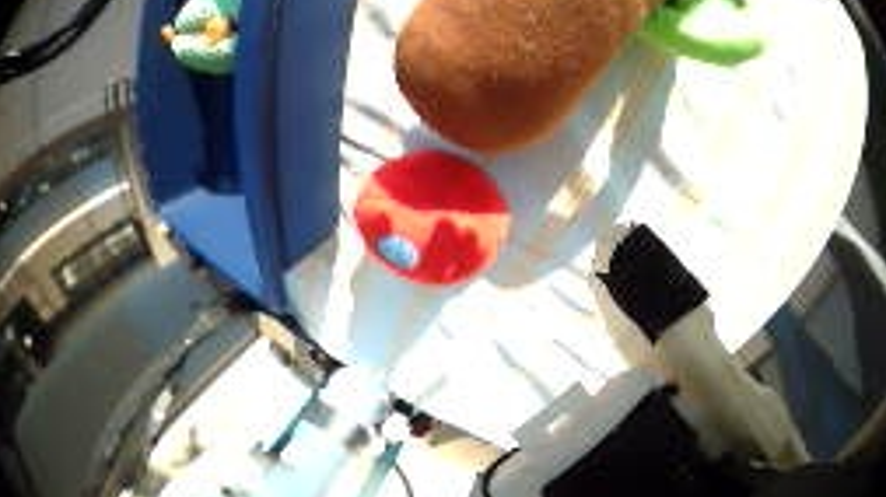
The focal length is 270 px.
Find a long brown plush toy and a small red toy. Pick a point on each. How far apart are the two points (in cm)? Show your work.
Long brown plush toy: pixel (520, 19), depth ≈ 6.1 cm
Small red toy: pixel (432, 211), depth ≈ 12.3 cm
Offset in the image plane ≈ 5.8 cm
Depth offset = 12.3 - 6.1 = 6.2 cm
Distance = √(offset in the image plane² + depth offset²) = √(5.8² + 6.2²) = 8.5 cm
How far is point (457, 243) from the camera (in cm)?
12.7
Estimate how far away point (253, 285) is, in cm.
16.7
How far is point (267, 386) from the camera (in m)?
2.514
